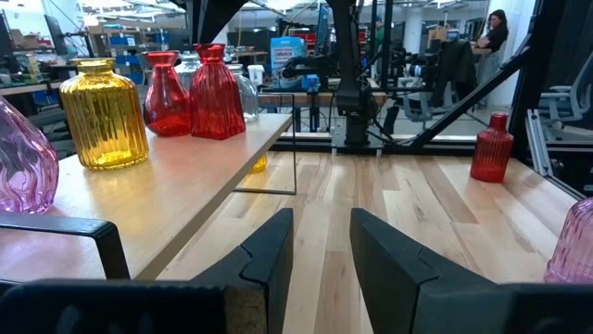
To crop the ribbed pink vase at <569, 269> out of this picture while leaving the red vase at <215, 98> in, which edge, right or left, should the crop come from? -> right
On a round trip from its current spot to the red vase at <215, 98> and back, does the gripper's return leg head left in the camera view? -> no
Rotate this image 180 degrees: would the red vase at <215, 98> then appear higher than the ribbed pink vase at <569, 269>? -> no
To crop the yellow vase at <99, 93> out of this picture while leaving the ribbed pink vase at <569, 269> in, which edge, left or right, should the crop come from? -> left
